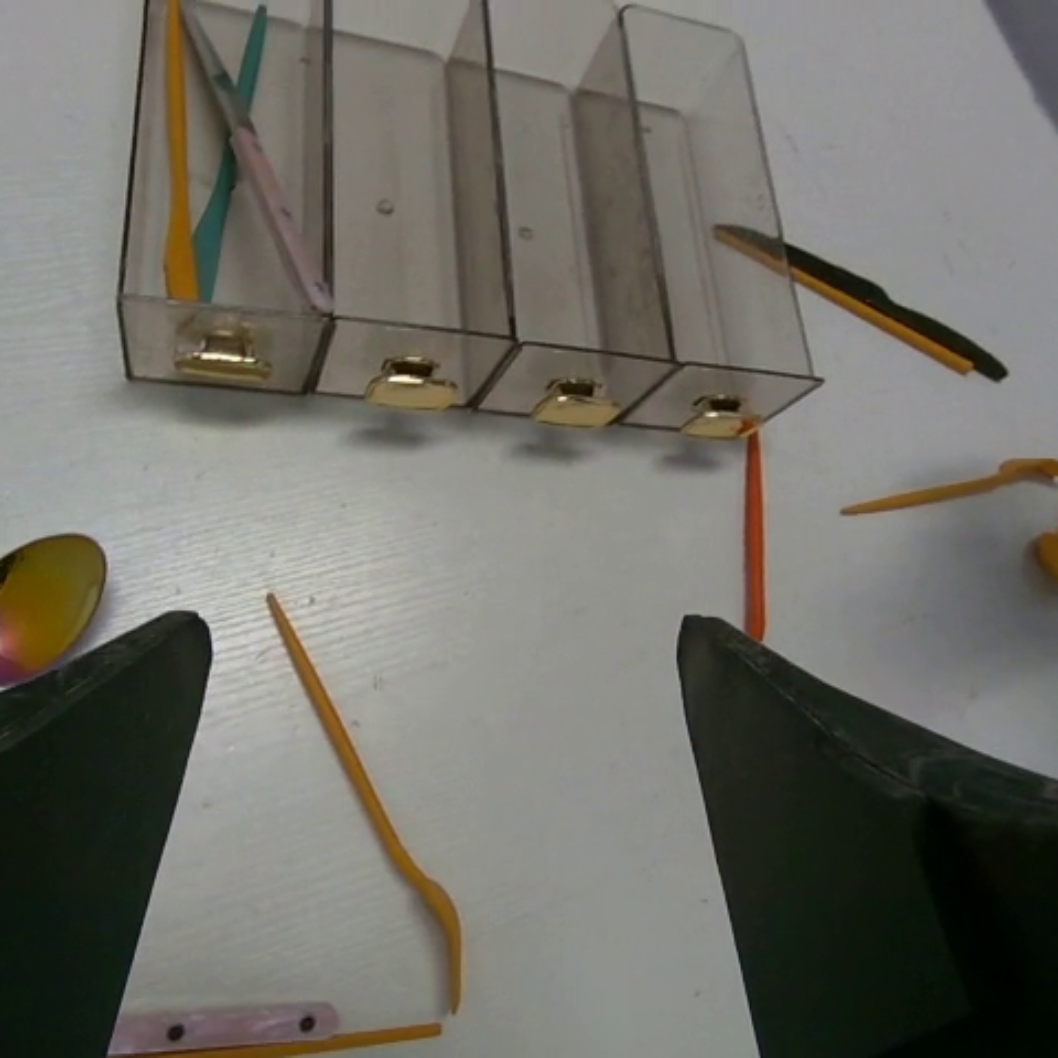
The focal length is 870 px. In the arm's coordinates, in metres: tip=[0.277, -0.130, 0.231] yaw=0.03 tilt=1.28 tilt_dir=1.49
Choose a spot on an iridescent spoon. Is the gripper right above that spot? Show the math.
Iridescent spoon: pixel (29, 607)
Where the gripper would land: (272, 770)
Gap right in the picture ≈ -0.094 m
Gap up in the picture ≈ 0.053 m
Picture right, in the arm's axes = (cos(yaw), sin(yaw)) = (cos(0.03), sin(0.03)) = (1.000, 0.030)
Picture up, in the arm's axes = (-sin(yaw), cos(yaw)) = (-0.030, 1.000)
Move = gap right × picture right + gap up × picture up = -0.094 × (1.000, 0.030) + 0.053 × (-0.030, 1.000) = (-0.096, 0.050) m
Goal = tip + move = (0.277, -0.130) + (-0.096, 0.050) = (0.181, -0.080) m
Length of the move = √((-0.096)² + 0.050²) = 0.108 m
Lined up (within 0.02 m)? 0.108 ≥ 0.02, so no
